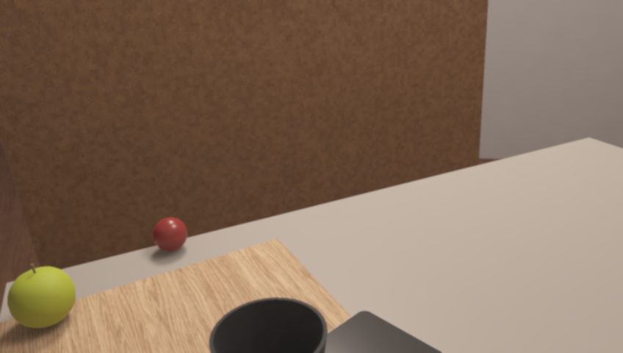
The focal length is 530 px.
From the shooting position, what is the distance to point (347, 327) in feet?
1.66

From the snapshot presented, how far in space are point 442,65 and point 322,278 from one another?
2.289ft

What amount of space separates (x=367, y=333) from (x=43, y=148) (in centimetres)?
66.0

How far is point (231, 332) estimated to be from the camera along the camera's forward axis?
422 mm

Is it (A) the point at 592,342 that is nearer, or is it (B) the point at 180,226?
(A) the point at 592,342

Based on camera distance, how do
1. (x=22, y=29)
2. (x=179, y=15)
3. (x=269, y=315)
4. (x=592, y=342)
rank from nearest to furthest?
(x=269, y=315) → (x=592, y=342) → (x=22, y=29) → (x=179, y=15)

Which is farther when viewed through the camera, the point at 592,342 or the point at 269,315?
the point at 592,342

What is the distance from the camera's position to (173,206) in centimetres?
100.7

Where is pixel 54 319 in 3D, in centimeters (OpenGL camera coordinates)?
(-25.9, -14.4, -53.6)

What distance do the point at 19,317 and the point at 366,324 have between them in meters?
0.34

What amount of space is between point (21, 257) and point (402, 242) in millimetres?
2365

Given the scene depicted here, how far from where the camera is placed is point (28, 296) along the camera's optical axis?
0.52m

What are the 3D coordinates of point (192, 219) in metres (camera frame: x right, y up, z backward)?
(-0.230, -0.083, -1.032)

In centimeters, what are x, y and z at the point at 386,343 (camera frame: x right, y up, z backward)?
(6.8, -15.1, -48.2)

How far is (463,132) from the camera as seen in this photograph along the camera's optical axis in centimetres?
122.3

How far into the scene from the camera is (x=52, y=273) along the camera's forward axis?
54.2 centimetres

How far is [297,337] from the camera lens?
0.44 metres

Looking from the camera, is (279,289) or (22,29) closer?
(279,289)

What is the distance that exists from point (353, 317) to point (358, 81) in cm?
64.7

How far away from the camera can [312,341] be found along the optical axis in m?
0.42

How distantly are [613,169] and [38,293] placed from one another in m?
0.80

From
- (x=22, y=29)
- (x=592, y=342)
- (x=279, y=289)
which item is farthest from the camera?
(x=22, y=29)

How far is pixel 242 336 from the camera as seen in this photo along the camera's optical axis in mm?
431
